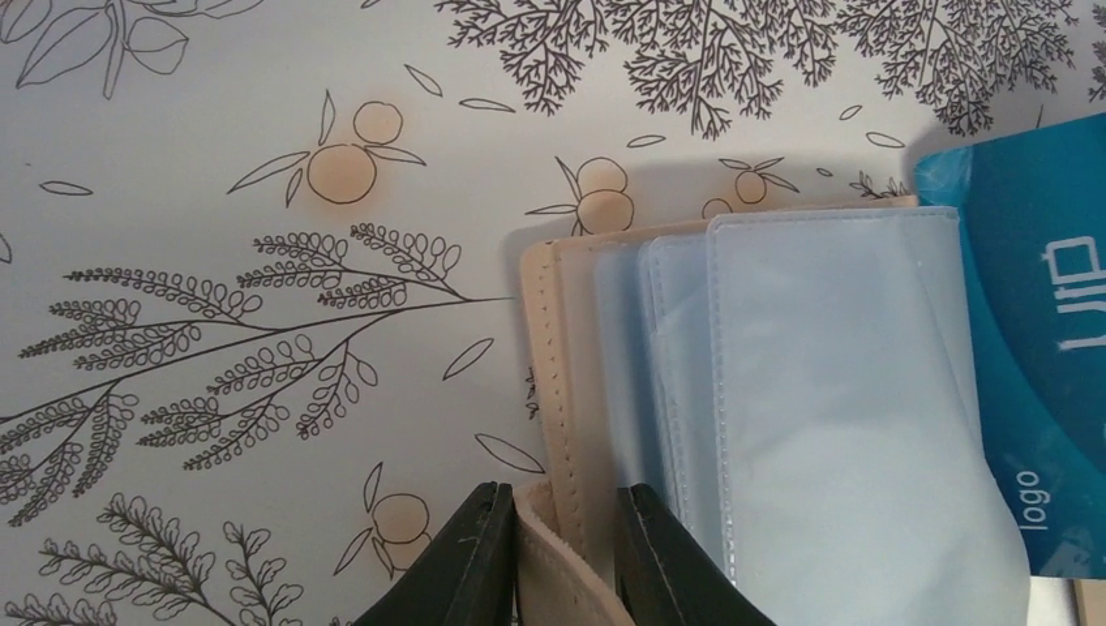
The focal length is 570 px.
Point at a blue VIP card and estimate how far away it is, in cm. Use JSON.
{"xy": [1023, 181], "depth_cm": 10.0}
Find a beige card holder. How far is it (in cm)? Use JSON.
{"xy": [558, 261], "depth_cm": 9.9}
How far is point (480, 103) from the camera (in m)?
0.103
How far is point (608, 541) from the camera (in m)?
0.099
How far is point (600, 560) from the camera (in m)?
0.098
